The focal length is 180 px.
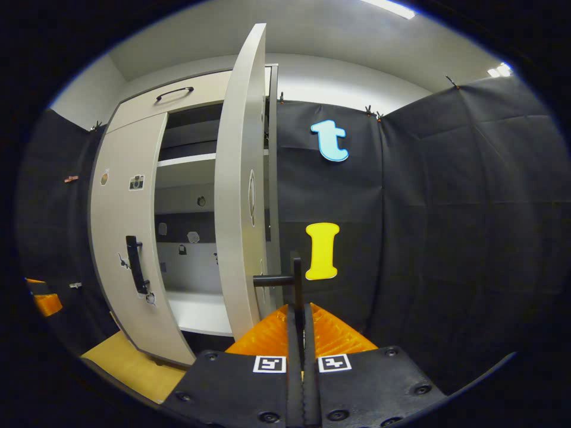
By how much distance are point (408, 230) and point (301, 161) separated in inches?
23.71

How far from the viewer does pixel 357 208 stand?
77.2cm

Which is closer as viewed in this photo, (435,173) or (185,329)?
(185,329)

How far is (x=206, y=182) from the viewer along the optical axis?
56.1cm

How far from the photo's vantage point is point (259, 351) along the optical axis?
0.070m

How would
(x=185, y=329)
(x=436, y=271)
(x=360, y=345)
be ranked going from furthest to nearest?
(x=436, y=271), (x=185, y=329), (x=360, y=345)

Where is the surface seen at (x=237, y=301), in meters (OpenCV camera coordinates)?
(-0.030, 0.059, 0.093)

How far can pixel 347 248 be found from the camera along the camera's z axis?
77.0cm

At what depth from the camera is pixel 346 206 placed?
76.8 centimetres

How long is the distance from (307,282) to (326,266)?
11.5 cm

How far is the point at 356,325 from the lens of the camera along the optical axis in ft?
2.489

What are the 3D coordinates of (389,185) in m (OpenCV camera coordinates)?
(0.509, -0.174, 0.773)

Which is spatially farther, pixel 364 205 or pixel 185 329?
pixel 364 205

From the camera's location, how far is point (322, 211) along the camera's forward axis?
2.473 ft

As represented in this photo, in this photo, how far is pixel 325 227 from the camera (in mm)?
756

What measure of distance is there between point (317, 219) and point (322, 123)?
51.8cm

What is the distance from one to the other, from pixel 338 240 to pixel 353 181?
1.033 ft

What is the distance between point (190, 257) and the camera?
1.849 ft

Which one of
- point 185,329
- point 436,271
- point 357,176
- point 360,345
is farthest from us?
point 357,176

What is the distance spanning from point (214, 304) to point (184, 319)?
0.132 meters

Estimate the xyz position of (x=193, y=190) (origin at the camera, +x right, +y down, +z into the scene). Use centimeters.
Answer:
(-32.7, -10.0, 56.9)

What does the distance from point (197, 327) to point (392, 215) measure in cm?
91.8

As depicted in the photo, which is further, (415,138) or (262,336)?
(415,138)
